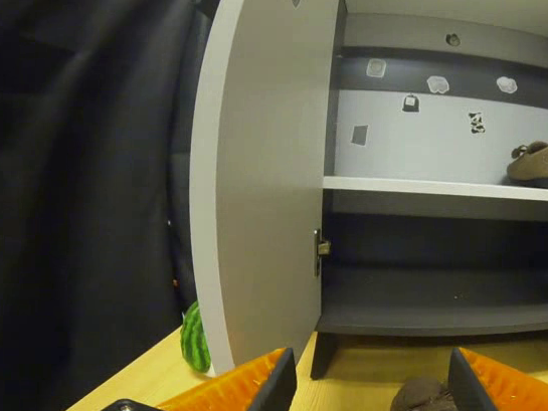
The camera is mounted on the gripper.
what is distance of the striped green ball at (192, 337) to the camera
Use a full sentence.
The camera is separated from the striped green ball at (192, 337) by 16.4 in.
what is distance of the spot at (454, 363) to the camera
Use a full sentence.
The camera is separated from the spot at (454, 363) by 4.4 in.
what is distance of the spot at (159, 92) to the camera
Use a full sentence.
The camera is separated from the spot at (159, 92) by 26.6 in.
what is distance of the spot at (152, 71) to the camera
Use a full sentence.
The camera is separated from the spot at (152, 71) by 25.5 in.
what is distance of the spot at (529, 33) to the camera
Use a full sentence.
The camera is separated from the spot at (529, 33) by 17.5 in.
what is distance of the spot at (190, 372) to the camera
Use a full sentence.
The camera is separated from the spot at (190, 372) by 16.7 in.
